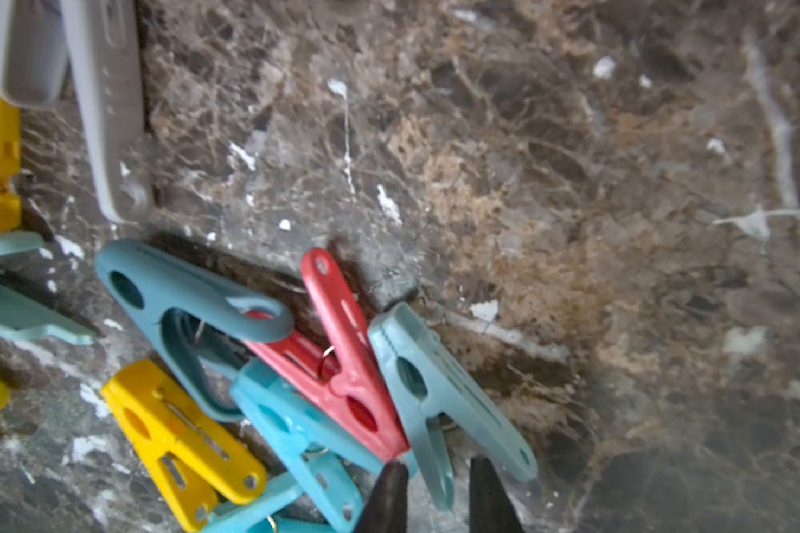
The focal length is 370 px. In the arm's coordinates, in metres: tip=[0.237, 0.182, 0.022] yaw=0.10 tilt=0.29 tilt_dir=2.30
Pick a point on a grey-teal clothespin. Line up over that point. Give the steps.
Grey-teal clothespin: at (441, 377)
Going straight down, the gripper lands at: (439, 473)
Offset right in the picture ≈ 0.001 m
Offset up in the picture ≈ 0.027 m
Picture right, in the arm's axes = (cos(yaw), sin(yaw)) = (cos(0.10), sin(0.10)) = (0.995, 0.100)
Picture up, in the arm's axes = (-sin(yaw), cos(yaw)) = (-0.100, 0.995)
Move = offset right × picture right + offset up × picture up = 0.001 × (0.995, 0.100) + 0.027 × (-0.100, 0.995) = (-0.002, 0.027) m
Goal = tip + move = (0.237, 0.182) + (-0.002, 0.027) = (0.235, 0.209) m
Length of the move = √((-0.002)² + 0.027²) = 0.027 m
Lined up before the move (within 0.02 m)? 0.027 ≥ 0.02, so no
